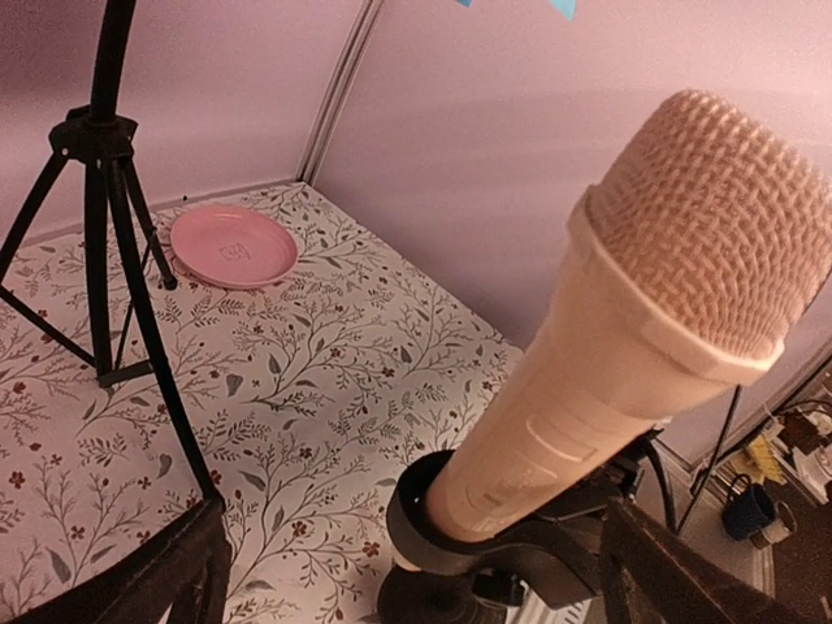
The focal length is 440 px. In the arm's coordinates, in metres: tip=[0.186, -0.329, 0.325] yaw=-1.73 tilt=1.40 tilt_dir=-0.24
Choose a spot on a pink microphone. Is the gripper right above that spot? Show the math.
Pink microphone: pixel (611, 338)
Spot straight below the gripper: (413, 531)
Gap right in the picture ≈ 0.006 m
Gap up in the picture ≈ 0.006 m
Picture right, in the arm's axes = (cos(yaw), sin(yaw)) = (cos(-1.73), sin(-1.73)) = (-0.159, -0.987)
Picture up, in the arm's axes = (-sin(yaw), cos(yaw)) = (0.987, -0.159)
Move = gap right × picture right + gap up × picture up = 0.006 × (-0.159, -0.987) + 0.006 × (0.987, -0.159) = (0.005, -0.007) m
Goal = tip + move = (0.186, -0.329) + (0.005, -0.007) = (0.191, -0.336) m
Distance to move = √(0.005² + (-0.007)²) = 0.009 m
Lined up (within 0.02 m)? 0.009 < 0.02, so yes
